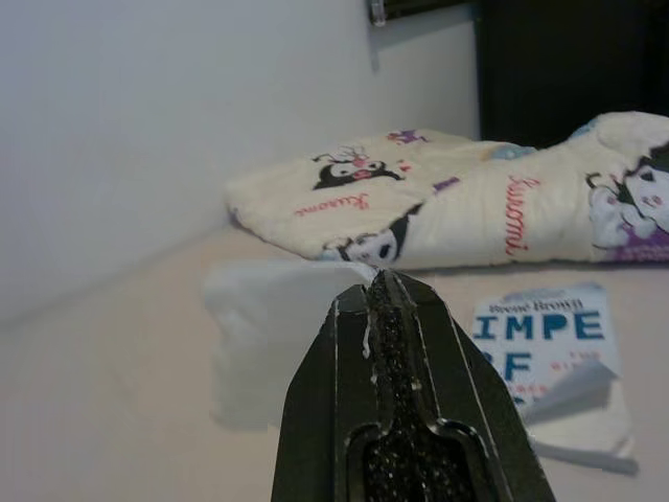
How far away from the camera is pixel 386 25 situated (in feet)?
3.630

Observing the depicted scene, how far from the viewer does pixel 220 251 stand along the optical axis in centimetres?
83.4

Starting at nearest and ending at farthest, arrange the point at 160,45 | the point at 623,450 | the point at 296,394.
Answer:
1. the point at 296,394
2. the point at 623,450
3. the point at 160,45

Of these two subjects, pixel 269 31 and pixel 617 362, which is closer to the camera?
pixel 617 362

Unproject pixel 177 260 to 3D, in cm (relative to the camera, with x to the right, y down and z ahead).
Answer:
(-31.6, 2.0, 83.6)

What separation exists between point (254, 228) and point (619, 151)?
0.638m

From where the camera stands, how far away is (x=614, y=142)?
0.662 meters

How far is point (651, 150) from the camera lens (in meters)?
0.601

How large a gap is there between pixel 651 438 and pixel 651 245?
26.4 centimetres

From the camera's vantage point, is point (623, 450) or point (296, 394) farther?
point (623, 450)

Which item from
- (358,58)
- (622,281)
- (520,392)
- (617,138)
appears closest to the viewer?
(520,392)

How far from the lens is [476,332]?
487 millimetres

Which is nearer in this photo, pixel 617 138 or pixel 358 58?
pixel 617 138

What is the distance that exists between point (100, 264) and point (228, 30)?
525 millimetres

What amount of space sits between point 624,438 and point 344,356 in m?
0.375

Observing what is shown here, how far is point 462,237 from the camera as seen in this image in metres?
0.585

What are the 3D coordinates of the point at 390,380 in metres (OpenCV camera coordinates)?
(0.008, 0.020, 0.067)

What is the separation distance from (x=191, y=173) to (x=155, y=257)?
18.7cm

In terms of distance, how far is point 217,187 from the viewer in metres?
0.912

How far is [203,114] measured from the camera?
861 millimetres

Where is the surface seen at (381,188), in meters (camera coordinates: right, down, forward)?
(0.084, -0.124, 0.855)

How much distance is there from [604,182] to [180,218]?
74.8 cm

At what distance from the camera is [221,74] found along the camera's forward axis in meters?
0.863
